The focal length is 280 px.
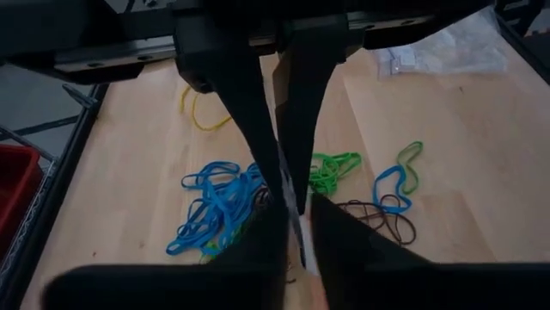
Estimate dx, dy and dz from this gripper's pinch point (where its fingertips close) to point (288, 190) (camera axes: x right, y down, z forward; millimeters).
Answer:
(-5, -4, 13)

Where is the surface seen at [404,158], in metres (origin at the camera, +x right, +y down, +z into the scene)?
(0.160, 0.001, 0.348)

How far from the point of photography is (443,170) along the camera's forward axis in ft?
1.079

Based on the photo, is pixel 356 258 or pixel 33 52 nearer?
pixel 356 258

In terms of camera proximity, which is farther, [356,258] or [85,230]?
[85,230]

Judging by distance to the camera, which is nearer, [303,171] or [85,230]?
[303,171]

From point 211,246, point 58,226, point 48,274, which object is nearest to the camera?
point 211,246

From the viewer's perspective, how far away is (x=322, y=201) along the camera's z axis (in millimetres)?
97

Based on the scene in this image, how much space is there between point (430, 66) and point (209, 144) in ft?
1.170

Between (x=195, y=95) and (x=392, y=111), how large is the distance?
13.29 inches

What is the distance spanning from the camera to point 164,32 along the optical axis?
11.2 centimetres

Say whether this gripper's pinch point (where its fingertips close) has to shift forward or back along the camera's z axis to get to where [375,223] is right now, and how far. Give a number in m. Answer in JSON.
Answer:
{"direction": "forward", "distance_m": 0.203}

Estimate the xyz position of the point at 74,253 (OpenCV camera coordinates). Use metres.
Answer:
(-0.280, 0.132, 0.380)

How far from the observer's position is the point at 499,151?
325 millimetres

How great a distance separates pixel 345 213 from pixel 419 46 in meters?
0.456

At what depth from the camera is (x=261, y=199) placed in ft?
1.154

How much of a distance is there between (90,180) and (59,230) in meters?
0.084

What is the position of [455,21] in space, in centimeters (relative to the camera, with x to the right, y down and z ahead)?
(8.2, -6.3, 12.7)

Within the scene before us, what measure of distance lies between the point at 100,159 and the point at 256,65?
0.472 meters

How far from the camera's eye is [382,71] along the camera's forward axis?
432mm

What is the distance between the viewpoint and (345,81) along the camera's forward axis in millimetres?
444

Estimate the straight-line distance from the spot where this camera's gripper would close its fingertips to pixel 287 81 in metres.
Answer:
0.050

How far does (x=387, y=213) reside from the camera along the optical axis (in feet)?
1.033

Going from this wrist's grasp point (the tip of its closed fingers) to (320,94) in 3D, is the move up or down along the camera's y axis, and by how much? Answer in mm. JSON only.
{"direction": "up", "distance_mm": 45}

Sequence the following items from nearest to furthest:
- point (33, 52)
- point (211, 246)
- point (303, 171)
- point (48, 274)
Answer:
point (33, 52) → point (303, 171) → point (211, 246) → point (48, 274)

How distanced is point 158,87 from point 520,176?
58.4 cm

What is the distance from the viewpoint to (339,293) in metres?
0.074
